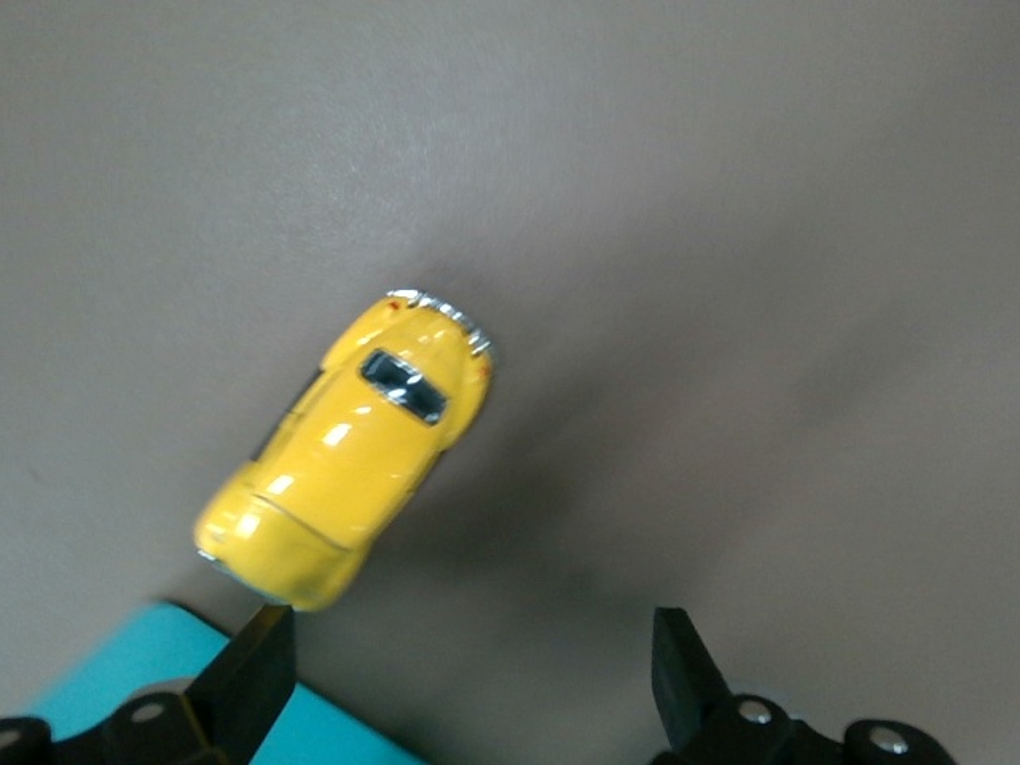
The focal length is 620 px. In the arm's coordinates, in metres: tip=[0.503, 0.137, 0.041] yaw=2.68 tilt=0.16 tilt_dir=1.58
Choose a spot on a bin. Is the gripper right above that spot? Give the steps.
Bin: at (112, 684)
Spot straight below the gripper: (474, 546)
Offset right in the image ≈ -0.092 m
Offset up in the image ≈ -0.008 m
Image right, in the arm's axes = (cos(yaw), sin(yaw)) = (cos(2.68), sin(2.68)) = (-0.895, 0.445)
Image up, in the arm's axes = (-sin(yaw), cos(yaw)) = (-0.445, -0.895)
Move = offset right × image right + offset up × image up = -0.092 × (-0.895, 0.445) + (-0.008) × (-0.445, -0.895) = (0.086, -0.034) m
Goal = tip + move = (0.503, 0.137) + (0.086, -0.034) = (0.589, 0.103) m
Distance to move = √(0.086² + (-0.034)²) = 0.092 m
Lined up (within 0.02 m)? 0.092 ≥ 0.02, so no
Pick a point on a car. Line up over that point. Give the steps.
Car: at (343, 470)
Spot straight below the gripper: (474, 546)
Offset right in the image ≈ -0.033 m
Offset up in the image ≈ 0.042 m
Image right, in the arm's axes = (cos(yaw), sin(yaw)) = (cos(2.68), sin(2.68)) = (-0.895, 0.445)
Image up, in the arm's axes = (-sin(yaw), cos(yaw)) = (-0.445, -0.895)
Move = offset right × image right + offset up × image up = -0.033 × (-0.895, 0.445) + 0.042 × (-0.445, -0.895) = (0.011, -0.052) m
Goal = tip + move = (0.503, 0.137) + (0.011, -0.052) = (0.514, 0.085) m
Distance to move = √(0.011² + (-0.052)²) = 0.053 m
Lined up before moving (within 0.02 m)? 0.053 ≥ 0.02, so no
